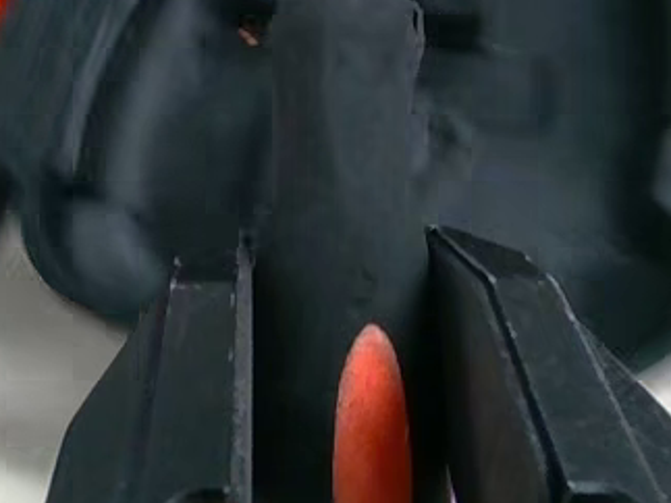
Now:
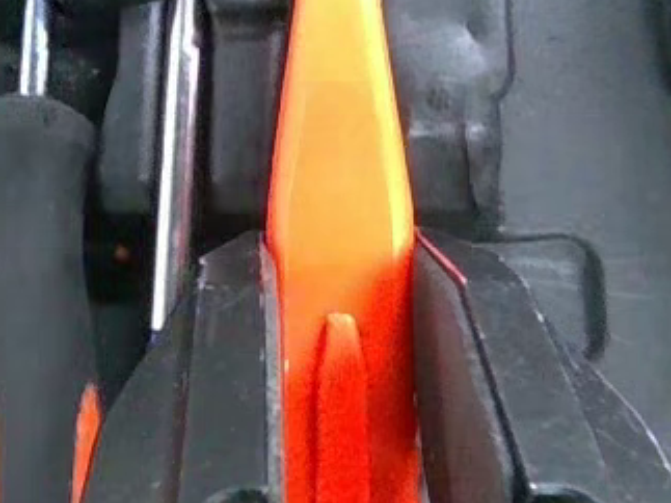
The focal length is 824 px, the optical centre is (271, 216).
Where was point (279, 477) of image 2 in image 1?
on the gripper
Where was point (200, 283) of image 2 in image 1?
on the gripper
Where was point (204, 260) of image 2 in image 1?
on the gripper
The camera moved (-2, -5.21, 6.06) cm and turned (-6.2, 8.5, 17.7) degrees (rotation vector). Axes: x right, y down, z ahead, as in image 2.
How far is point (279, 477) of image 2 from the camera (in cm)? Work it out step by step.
In image 1: it moves with the camera, so can't triangulate
Depth: about 6.1 cm
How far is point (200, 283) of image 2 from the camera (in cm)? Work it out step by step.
In image 1: it moves with the camera, so can't triangulate
Depth: about 8.6 cm
